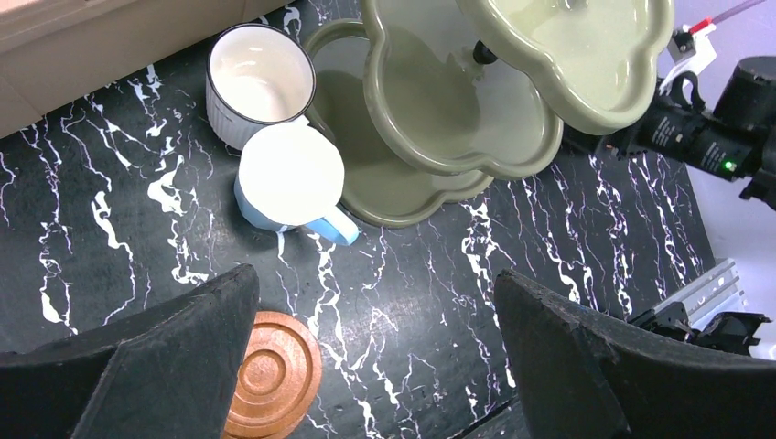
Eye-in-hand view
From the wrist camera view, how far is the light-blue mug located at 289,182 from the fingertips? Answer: Around 17.9 centimeters.
